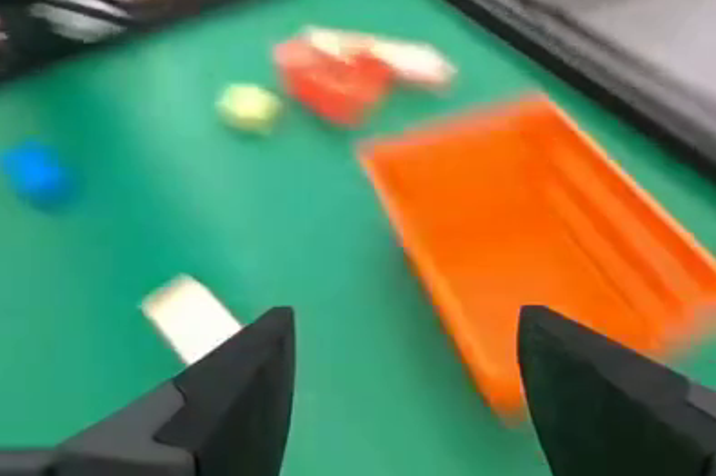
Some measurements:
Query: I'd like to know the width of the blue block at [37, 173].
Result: 1.4 in
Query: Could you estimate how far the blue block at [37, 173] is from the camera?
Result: 15.7 in
